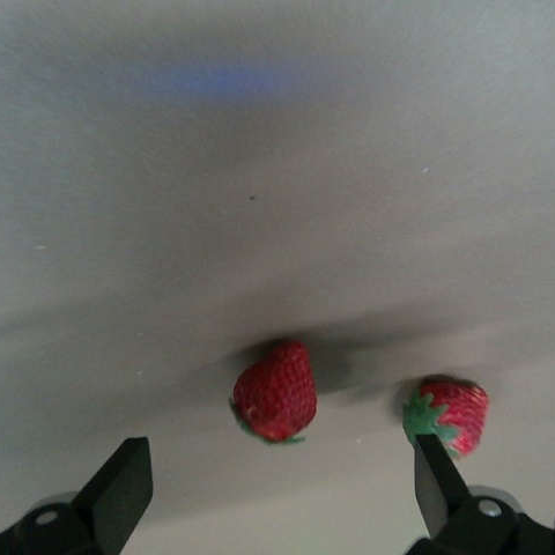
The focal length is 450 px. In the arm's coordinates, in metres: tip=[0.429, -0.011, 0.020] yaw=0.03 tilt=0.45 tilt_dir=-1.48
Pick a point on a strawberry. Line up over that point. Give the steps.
Strawberry: at (275, 398)
Where the gripper would land: (283, 428)
Offset right in the picture ≈ -0.003 m
Offset up in the picture ≈ 0.010 m
Picture right, in the arm's axes = (cos(yaw), sin(yaw)) = (cos(0.03), sin(0.03)) = (1.000, 0.030)
Picture up, in the arm's axes = (-sin(yaw), cos(yaw)) = (-0.030, 1.000)
Move = offset right × picture right + offset up × picture up = -0.003 × (1.000, 0.030) + 0.010 × (-0.030, 1.000) = (-0.003, 0.010) m
Goal = tip + move = (0.429, -0.011) + (-0.003, 0.010) = (0.426, -0.001) m
Distance to move = √((-0.003)² + 0.010²) = 0.010 m
Lined up before moving (within 0.02 m)? 0.010 < 0.02, so yes
